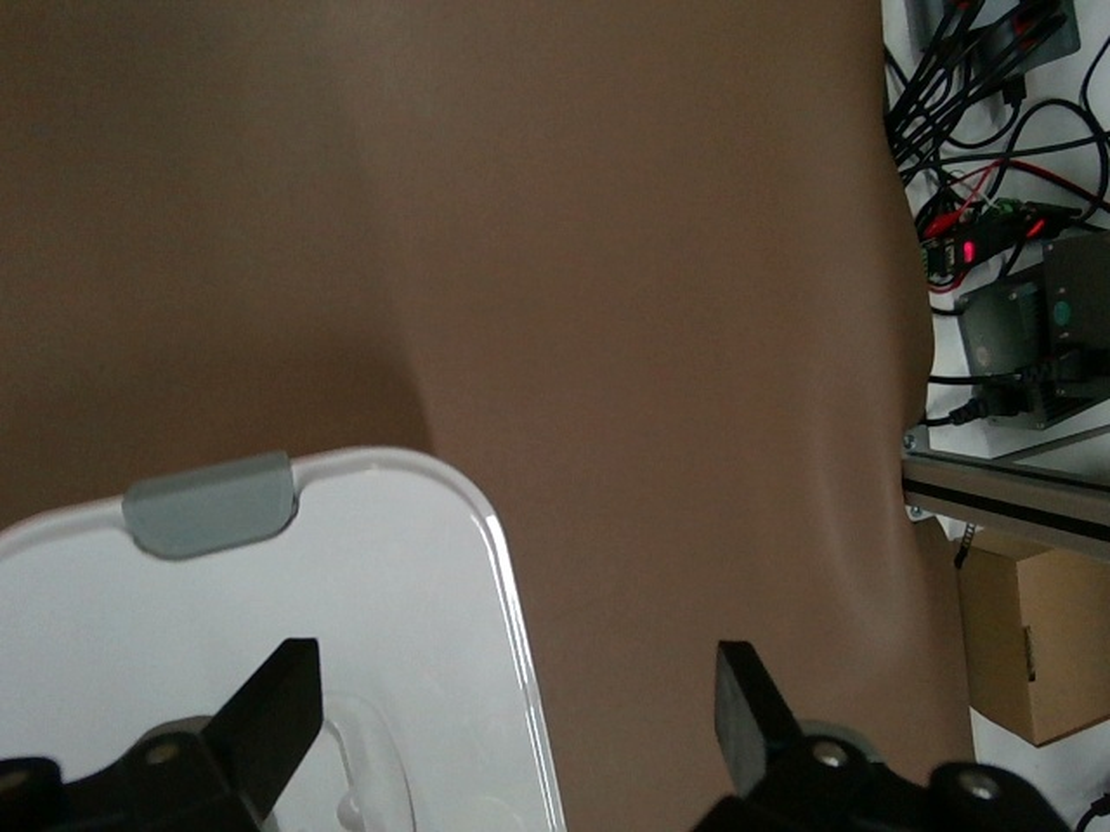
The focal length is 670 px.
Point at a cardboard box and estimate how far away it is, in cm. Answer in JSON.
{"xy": [1024, 643], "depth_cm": 53.9}
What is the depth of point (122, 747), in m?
0.28
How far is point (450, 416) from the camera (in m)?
0.45
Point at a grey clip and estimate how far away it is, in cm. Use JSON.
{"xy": [208, 503], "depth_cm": 27.5}
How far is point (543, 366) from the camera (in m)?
0.47
